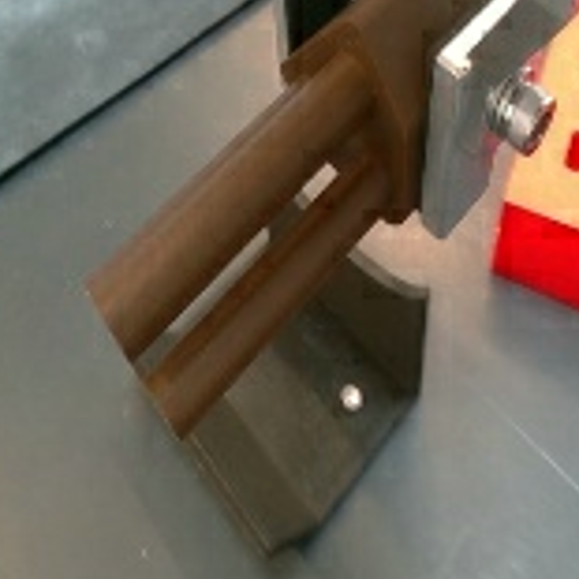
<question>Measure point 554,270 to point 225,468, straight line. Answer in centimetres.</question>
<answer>19.6 cm</answer>
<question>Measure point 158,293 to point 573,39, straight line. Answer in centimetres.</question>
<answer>34.8 cm</answer>
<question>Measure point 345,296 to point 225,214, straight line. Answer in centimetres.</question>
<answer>21.3 cm</answer>
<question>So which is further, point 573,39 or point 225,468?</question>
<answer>Point 573,39</answer>
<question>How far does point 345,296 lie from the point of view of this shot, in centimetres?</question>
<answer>31.4 cm</answer>
